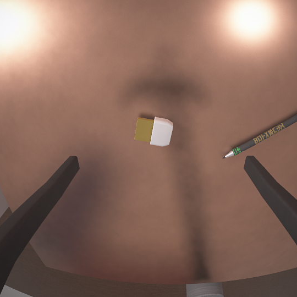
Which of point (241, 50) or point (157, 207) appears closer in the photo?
point (241, 50)

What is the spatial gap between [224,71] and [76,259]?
0.40 meters

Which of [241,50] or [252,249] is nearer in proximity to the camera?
[241,50]

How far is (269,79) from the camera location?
16.2 centimetres

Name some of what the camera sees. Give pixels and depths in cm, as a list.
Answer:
- pen (272,131): 17.9 cm
- plug (154,131): 18.3 cm

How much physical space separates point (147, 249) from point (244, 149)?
0.22 metres

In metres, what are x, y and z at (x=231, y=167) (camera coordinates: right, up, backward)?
(0.094, -0.022, -0.210)

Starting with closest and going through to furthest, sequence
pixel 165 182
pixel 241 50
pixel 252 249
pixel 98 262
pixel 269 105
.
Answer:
pixel 241 50 → pixel 269 105 → pixel 165 182 → pixel 252 249 → pixel 98 262

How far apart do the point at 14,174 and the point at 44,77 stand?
0.511 feet

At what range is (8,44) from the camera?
0.529 ft

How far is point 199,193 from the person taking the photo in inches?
9.02

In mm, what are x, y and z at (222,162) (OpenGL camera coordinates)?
(83, -16, -208)

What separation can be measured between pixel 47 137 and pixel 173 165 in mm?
149

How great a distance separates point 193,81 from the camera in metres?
0.17

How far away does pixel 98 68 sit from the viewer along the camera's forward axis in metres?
0.17

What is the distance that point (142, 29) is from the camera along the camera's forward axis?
0.15 metres

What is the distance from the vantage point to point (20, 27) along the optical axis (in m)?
0.15

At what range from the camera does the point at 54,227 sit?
0.28 meters
